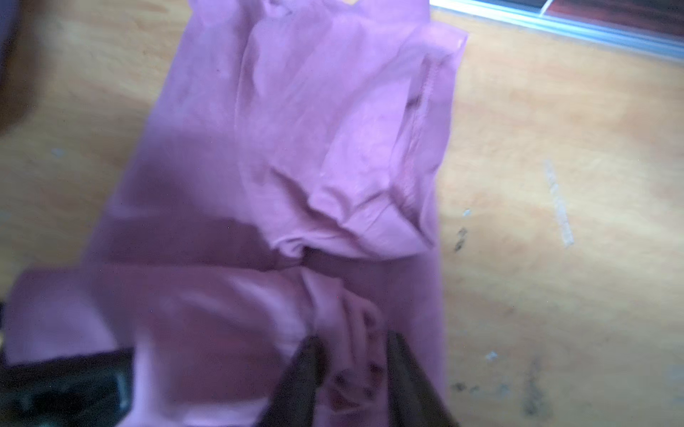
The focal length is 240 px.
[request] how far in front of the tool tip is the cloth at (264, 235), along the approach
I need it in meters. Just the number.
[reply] 0.041
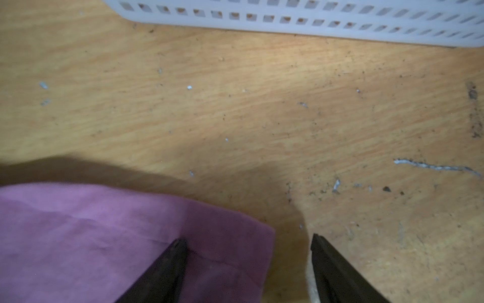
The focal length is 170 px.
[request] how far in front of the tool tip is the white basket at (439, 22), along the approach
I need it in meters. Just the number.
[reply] 0.067
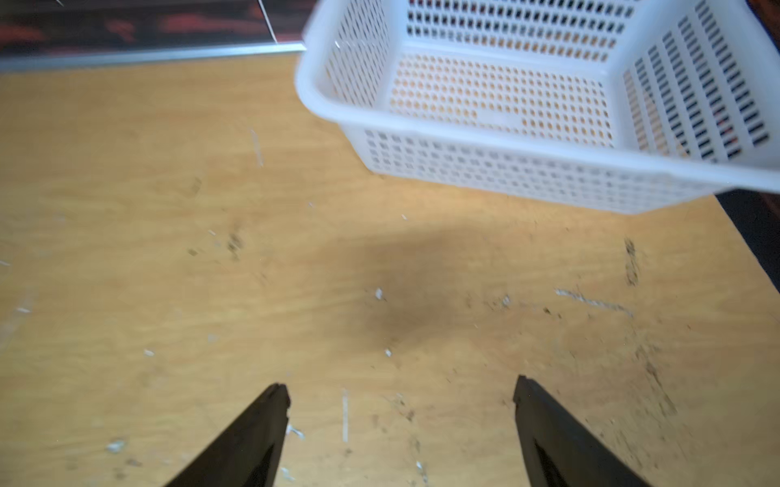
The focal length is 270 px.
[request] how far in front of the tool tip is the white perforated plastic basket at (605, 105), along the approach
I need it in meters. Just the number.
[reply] 0.299
